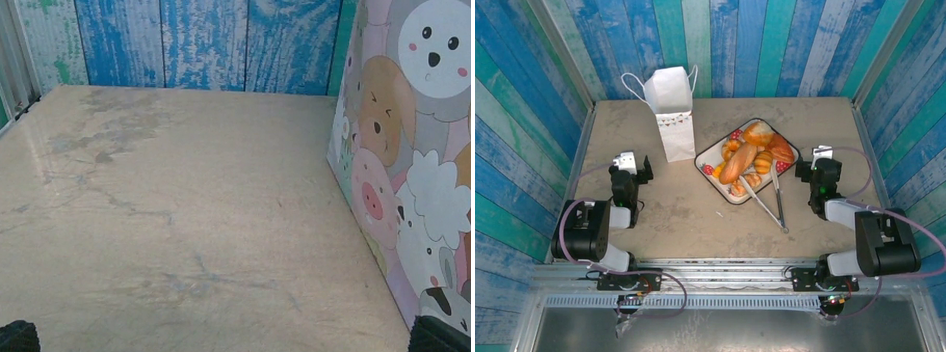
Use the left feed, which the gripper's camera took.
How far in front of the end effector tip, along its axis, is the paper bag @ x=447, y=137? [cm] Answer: 9.6 centimetres from the fingertips.
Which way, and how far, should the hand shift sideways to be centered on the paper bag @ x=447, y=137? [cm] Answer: It comes to 9.6 centimetres to the right.
